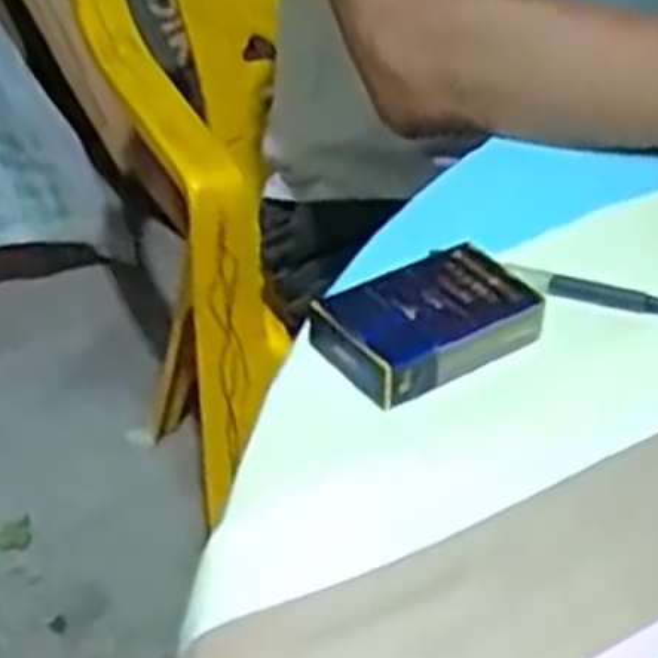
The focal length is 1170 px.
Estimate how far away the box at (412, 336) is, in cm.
50.5
